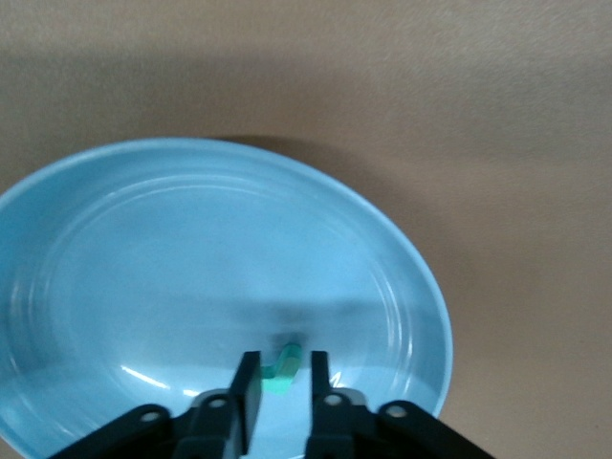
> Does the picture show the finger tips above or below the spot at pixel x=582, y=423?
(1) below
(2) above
(2) above
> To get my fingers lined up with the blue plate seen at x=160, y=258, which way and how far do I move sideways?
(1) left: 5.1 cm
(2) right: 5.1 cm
(1) left: 5.1 cm
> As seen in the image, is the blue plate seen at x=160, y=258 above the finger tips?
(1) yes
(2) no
(1) yes
